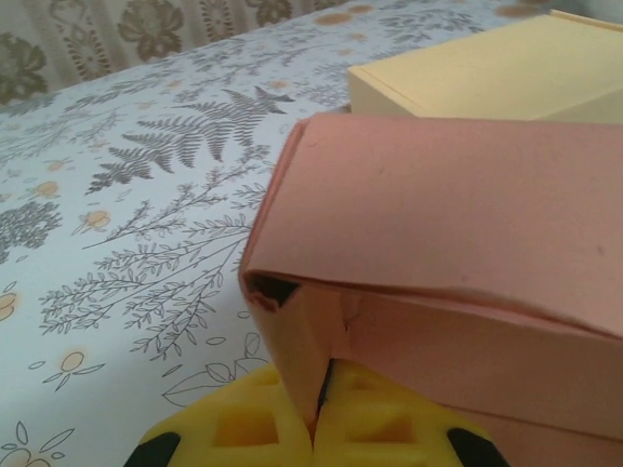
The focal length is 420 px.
**Question:** Depth check: which is nearer the camera, the spot at (190, 268) or the spot at (13, 397)?
**Answer:** The spot at (13, 397)

**Question:** Tell me the distance from the viewpoint to the spot at (244, 411). Report lengths in m.
**Answer:** 0.071 m

**Question:** If you measured straight from the spot at (196, 2) to the spot at (194, 410) with a ruler, what would you get (m)?
**Answer:** 0.474 m

**Question:** Compute the depth of the spot at (421, 431) in camera coordinates. Report lengths in m.
**Answer:** 0.066 m

**Question:** Which is closer to the camera if you compare the spot at (27, 243) and the spot at (194, 410)?
**Answer:** The spot at (194, 410)

**Question:** how far the spot at (27, 243) from the spot at (190, 268)
Report lengths in m.
**Answer:** 0.100 m

**Question:** Can you tell how far the spot at (196, 2) is from the camera (m)?
**Answer:** 0.442 m

**Question:** Length of the straight line joining the spot at (421, 431) and the spot at (13, 397) (m)?
**Answer:** 0.159 m

